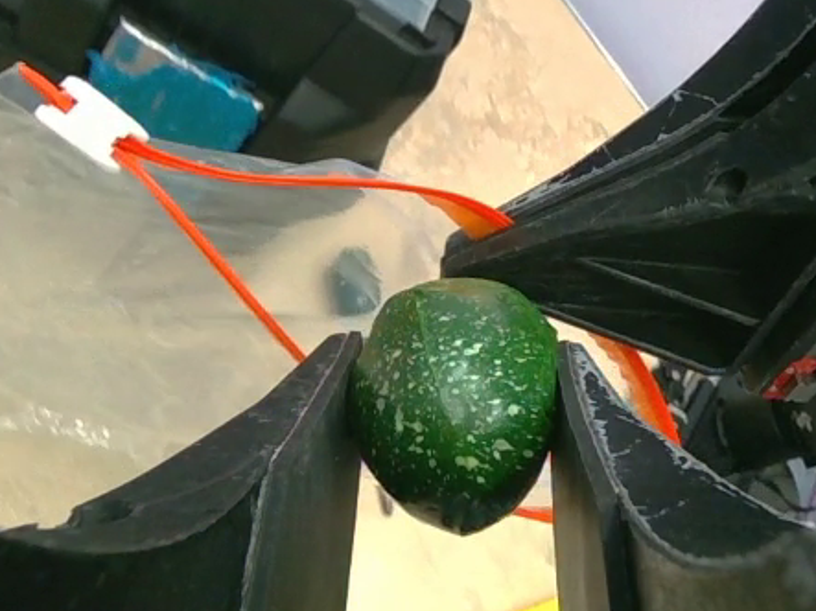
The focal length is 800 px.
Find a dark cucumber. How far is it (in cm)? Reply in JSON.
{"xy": [454, 370], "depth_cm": 11.2}
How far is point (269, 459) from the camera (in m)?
0.087
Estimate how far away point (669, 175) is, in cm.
17.8
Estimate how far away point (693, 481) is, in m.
0.082
